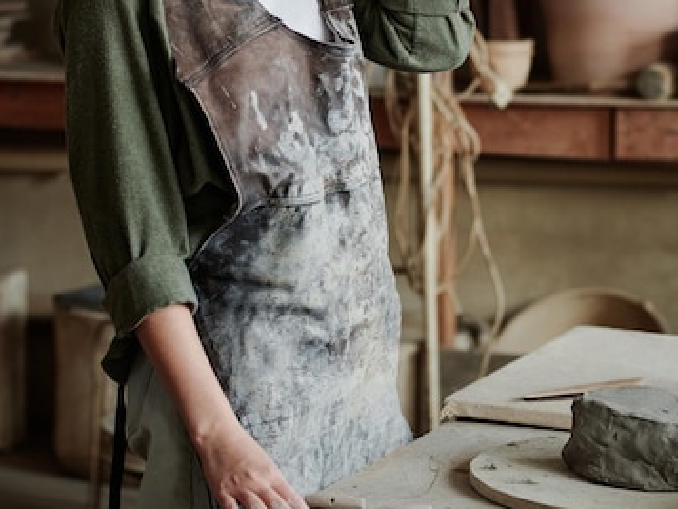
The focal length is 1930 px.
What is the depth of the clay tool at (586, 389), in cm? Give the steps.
Opposite edges: (520, 401), (640, 379)
True span across the view ≈ 14.6 cm
Span in pixels = sqrt((640 - 520)^2 + (401 - 379)^2) = 122 px
Distance from the camera = focal length * true span / span in pixels = 1930 * 14.6 / 122 = 231.0 cm
